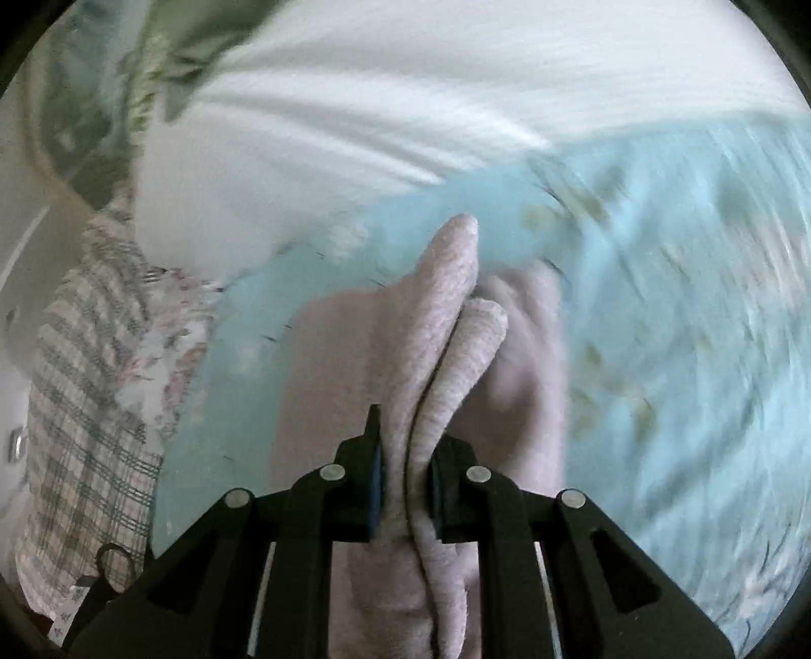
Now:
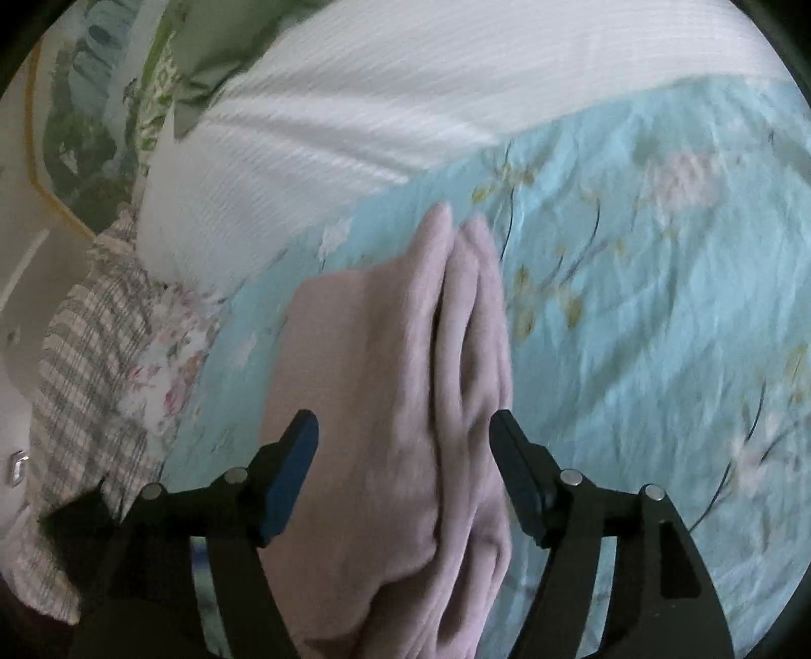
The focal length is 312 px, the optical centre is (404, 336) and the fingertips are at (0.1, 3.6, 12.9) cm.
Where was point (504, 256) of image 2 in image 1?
[566, 322]
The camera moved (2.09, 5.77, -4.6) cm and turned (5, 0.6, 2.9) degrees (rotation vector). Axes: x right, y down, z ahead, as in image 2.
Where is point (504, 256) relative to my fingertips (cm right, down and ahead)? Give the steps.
Match in image 1: (566, 322)
Lens distortion: large, but it mostly cancels out here
Without the rotation = (566, 322) rotated by (-5, -0.6, -2.9) degrees = (561, 341)
Disparity in y = 341 - 256 = 85 px
Pixels from centre = 341 - 336 = 5 px
Depth = (focal length * move down - pixels from centre * move ahead) / disparity = (312 * 5.77 - 5 * (-4.6)) / 85 = (1800.24 - (-23)) / 85 = 1823.24 / 85 = 21.4 cm
Right of the camera ≈ 7.2 cm
Down from the camera ≈ -5.8 cm
From the fingertips = (right, down, depth) - fingertips = (7.2, -5.8, 21.4) - (0.1, 3.6, 12.9) = (7.1, -9.4, 8.5) cm
Between the fingers? no
